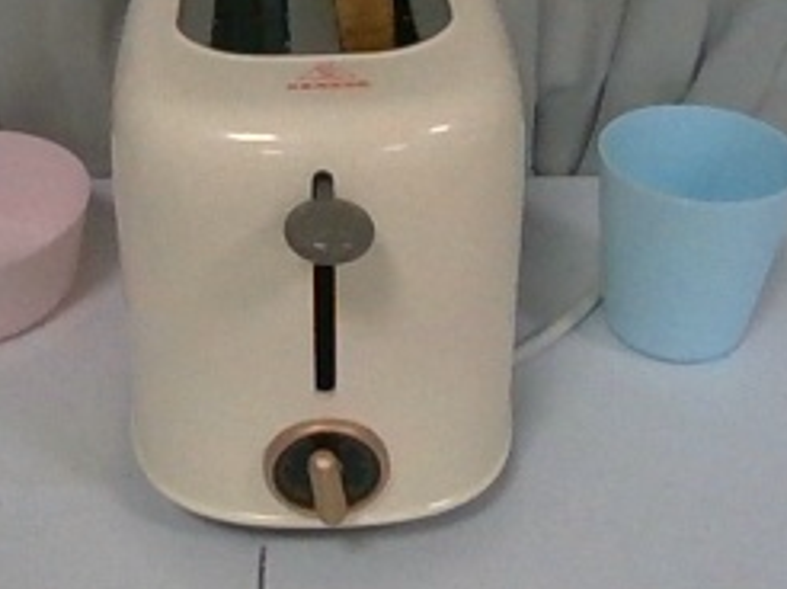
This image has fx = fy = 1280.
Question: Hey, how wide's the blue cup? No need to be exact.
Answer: 7 cm

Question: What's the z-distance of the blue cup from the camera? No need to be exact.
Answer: 47 cm

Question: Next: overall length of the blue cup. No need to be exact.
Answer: 10 cm

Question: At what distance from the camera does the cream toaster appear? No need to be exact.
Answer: 36 cm

